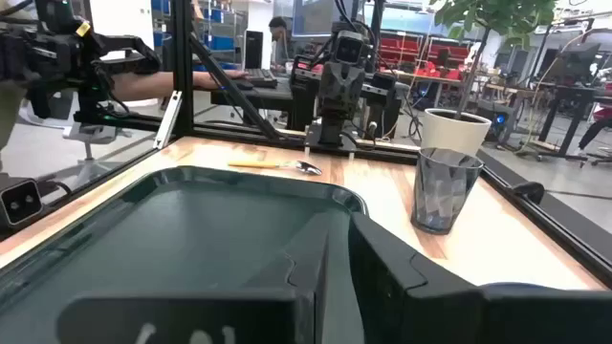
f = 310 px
1. Can you estimate how far pixel column 139, row 267 is from pixel column 348, row 57? [meters] Number only.
0.470
2. Tell which is farther away: pixel column 139, row 267 or pixel column 243, row 140.
pixel column 243, row 140
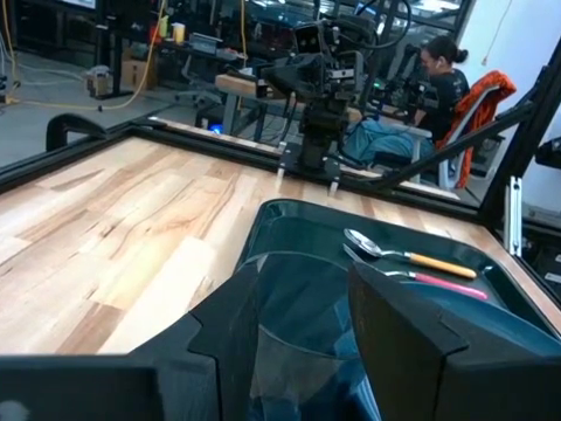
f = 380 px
3. Can you estimate how far pixel column 153, row 250 is from pixel column 478, row 26? [meters] Number only.
3.788
4. Tell which is farther away: pixel column 91, row 295 or pixel column 153, row 250.
pixel column 153, row 250
